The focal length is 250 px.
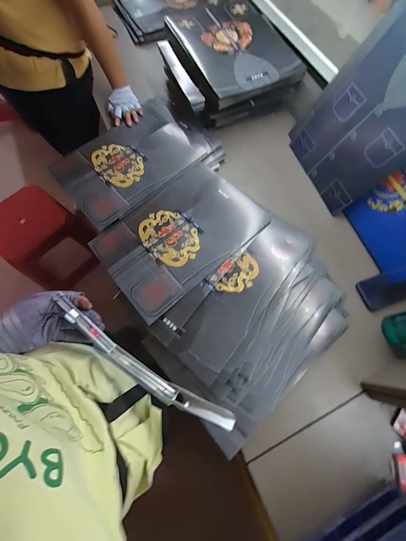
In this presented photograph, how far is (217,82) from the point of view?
710mm

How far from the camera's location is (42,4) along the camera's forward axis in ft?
2.031

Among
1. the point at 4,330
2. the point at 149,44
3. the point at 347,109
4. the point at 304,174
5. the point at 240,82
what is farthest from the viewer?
the point at 149,44

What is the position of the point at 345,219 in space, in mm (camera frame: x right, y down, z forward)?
(419, -155, 720)

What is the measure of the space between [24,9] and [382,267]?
1.186 metres

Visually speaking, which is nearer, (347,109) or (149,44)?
(347,109)

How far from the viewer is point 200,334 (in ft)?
1.834

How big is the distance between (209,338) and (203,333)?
0.016 meters

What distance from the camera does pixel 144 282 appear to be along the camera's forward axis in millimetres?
586

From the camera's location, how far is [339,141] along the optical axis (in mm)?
650

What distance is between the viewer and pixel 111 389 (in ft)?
1.381

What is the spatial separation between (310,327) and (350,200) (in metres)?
0.371

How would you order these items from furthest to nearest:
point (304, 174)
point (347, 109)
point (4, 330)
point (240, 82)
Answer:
point (304, 174) > point (240, 82) > point (347, 109) > point (4, 330)

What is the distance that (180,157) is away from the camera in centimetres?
75.5

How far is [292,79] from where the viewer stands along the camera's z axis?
0.687m

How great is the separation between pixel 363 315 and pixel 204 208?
1.623ft

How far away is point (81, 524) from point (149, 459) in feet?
0.825

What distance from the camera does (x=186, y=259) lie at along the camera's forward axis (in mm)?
610

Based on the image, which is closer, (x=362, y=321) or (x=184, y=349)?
(x=184, y=349)

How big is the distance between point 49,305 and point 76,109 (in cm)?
83.0

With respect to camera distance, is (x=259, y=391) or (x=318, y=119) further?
(x=318, y=119)

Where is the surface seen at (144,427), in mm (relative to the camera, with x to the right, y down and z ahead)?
(-89, 239, 425)

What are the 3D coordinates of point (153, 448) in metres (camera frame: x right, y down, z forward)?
(-0.073, 0.263, 0.416)
